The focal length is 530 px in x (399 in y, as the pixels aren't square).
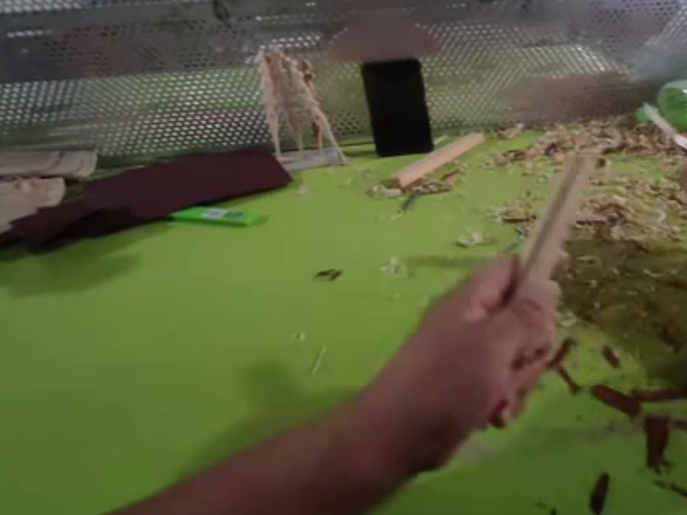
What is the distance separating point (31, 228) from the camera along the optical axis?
0.646 meters

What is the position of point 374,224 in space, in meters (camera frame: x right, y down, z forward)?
(0.034, -0.046, 0.563)

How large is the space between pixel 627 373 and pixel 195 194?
0.528m

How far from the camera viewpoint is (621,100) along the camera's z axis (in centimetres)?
73.3

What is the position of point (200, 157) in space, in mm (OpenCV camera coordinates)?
(-203, -192, 786)

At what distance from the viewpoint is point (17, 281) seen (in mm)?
577

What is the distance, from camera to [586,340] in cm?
38.6

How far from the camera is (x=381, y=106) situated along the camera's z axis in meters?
0.674

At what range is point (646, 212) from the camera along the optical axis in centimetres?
49.3

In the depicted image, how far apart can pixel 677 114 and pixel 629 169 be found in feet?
0.533

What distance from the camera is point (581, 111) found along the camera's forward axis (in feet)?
2.431

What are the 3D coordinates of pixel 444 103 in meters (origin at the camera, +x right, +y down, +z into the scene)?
(0.171, -0.348, 0.852)

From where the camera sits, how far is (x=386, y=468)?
265 millimetres

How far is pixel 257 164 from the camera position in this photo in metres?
0.737
